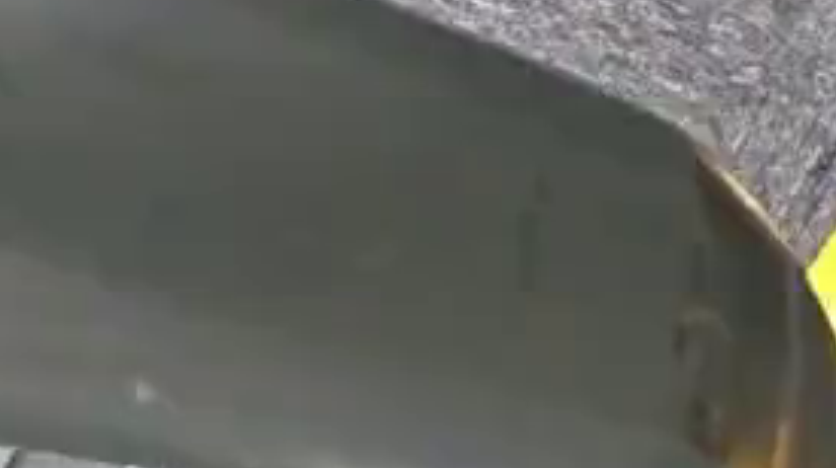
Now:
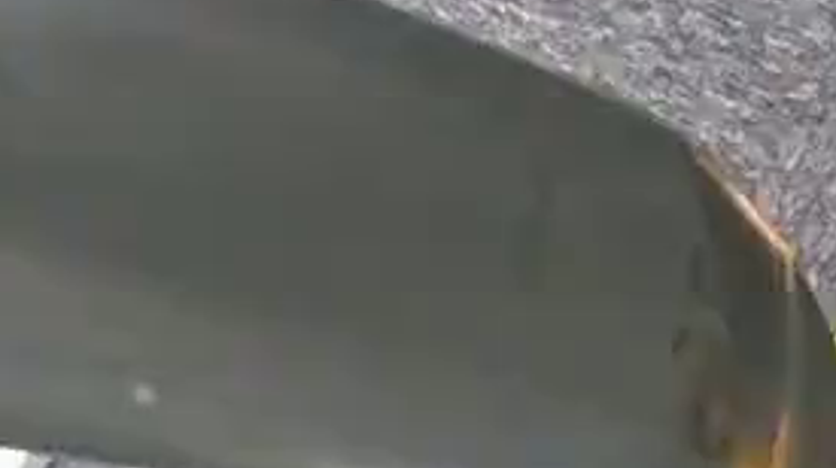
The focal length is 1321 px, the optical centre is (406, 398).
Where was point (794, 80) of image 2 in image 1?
[738, 64]
